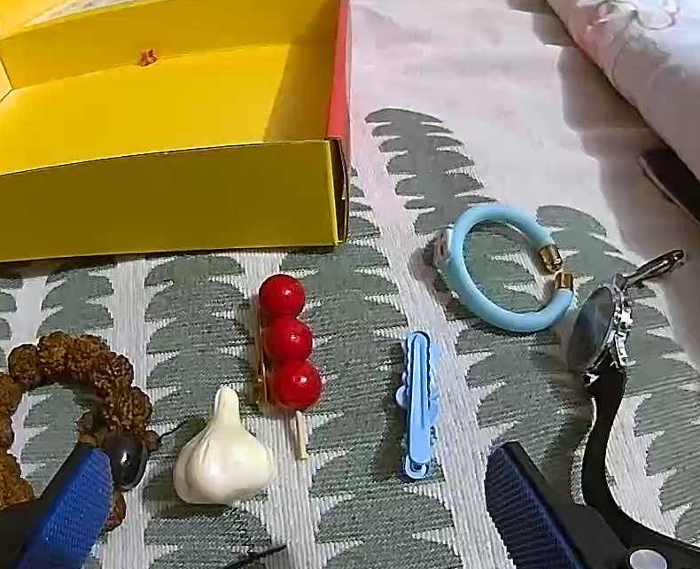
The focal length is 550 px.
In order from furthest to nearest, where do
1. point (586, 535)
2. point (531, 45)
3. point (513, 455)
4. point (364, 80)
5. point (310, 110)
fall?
point (531, 45) > point (364, 80) > point (310, 110) > point (513, 455) > point (586, 535)

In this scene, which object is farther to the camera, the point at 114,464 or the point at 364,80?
the point at 364,80

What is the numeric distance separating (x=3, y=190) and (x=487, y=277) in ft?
0.754

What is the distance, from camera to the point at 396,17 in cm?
43.5

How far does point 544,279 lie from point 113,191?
7.78 inches

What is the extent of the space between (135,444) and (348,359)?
89mm

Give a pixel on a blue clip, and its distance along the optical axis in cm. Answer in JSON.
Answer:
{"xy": [418, 401], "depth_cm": 19.6}

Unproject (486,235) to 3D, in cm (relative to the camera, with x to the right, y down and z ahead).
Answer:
(6.5, -2.4, 25.7)

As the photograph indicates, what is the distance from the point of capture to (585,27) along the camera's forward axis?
0.372 m

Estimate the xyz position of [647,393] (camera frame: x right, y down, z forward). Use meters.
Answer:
(0.126, 0.044, 0.204)

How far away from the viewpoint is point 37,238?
0.795 feet

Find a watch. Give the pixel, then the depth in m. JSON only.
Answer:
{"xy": [602, 339], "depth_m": 0.191}

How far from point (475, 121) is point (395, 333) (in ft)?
0.571

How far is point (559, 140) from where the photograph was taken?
327mm

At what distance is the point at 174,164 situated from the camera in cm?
21.4

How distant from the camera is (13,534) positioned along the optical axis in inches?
2.71

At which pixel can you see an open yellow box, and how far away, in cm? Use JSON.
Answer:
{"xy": [94, 214], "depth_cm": 23.2}

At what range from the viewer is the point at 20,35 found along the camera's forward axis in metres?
0.396

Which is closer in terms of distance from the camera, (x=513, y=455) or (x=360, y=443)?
(x=513, y=455)

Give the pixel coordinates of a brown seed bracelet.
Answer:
[39, 409]

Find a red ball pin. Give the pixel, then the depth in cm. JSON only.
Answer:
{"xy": [289, 344], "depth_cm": 20.6}

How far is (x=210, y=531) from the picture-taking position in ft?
0.581

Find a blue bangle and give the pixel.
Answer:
(500, 276)
